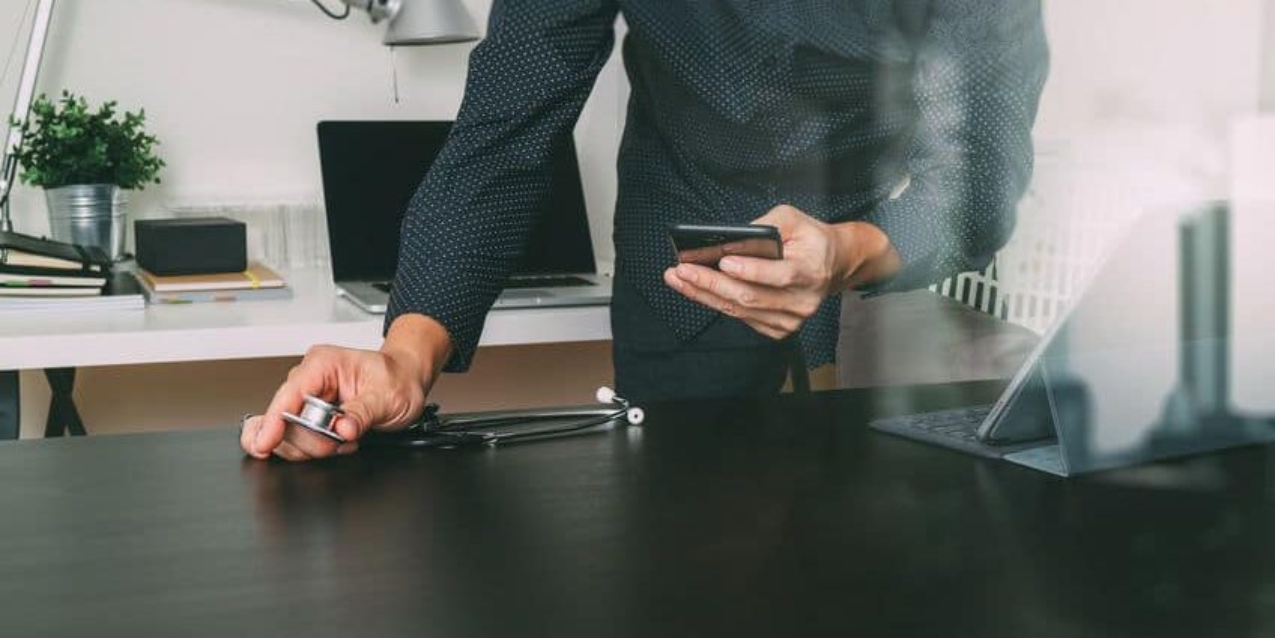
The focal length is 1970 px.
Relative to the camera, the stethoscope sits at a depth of 1.54 meters.
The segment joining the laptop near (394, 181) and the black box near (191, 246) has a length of 0.27 meters.
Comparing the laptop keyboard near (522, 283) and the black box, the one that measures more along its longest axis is the laptop keyboard.
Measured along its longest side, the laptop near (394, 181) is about 0.37 meters.
